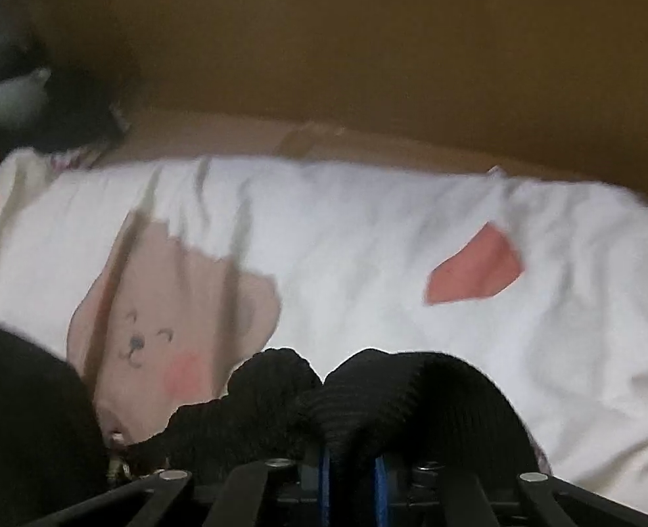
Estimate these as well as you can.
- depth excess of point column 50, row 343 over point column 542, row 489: 28.4 centimeters
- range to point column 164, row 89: 63.9 centimeters
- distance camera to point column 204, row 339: 32.5 centimeters
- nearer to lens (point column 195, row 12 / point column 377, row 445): Point column 377, row 445
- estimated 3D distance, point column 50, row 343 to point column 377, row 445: 34.8 centimeters
